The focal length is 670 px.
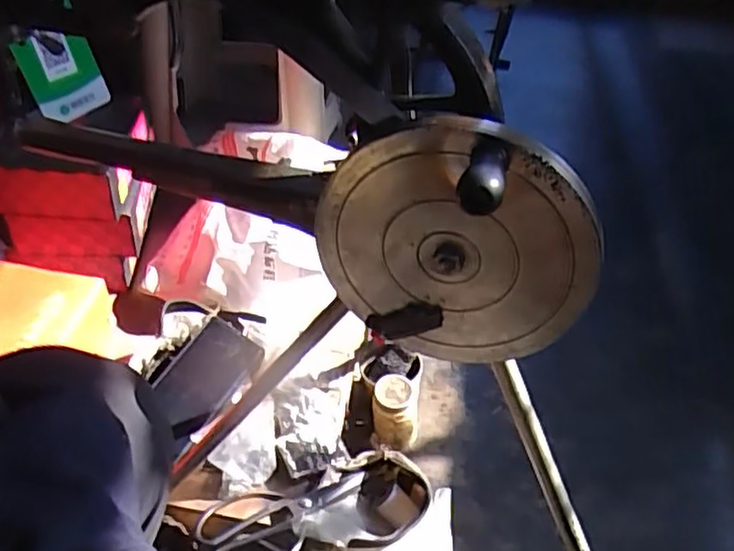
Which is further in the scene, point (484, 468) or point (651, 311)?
point (651, 311)

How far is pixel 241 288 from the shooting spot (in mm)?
858

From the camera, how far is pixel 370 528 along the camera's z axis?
0.629 m

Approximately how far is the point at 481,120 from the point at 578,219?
0.073m

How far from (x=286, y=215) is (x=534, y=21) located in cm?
116.8

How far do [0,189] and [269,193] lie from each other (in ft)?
1.657

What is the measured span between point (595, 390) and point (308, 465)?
0.403m

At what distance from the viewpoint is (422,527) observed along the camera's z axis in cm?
61.6

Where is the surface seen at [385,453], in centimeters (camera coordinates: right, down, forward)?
(1.9, 18.1, 68.8)

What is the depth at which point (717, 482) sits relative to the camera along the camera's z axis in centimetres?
78.8

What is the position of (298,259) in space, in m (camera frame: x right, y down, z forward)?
(-0.087, -0.020, 0.841)

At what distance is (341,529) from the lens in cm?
62.2

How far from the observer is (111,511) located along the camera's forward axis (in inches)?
10.31

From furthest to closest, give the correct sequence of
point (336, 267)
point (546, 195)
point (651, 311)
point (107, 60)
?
1. point (651, 311)
2. point (107, 60)
3. point (336, 267)
4. point (546, 195)

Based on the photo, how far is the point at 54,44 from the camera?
76.2 cm

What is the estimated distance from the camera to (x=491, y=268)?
0.401 metres

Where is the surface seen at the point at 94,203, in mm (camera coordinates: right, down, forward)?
(-330, -87, 796)

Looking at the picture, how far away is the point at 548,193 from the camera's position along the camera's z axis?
360 mm

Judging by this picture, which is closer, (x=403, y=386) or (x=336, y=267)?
(x=336, y=267)

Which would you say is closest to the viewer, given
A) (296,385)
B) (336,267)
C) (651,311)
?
(336,267)

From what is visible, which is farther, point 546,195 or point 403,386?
point 403,386

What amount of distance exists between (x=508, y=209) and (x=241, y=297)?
1.787ft
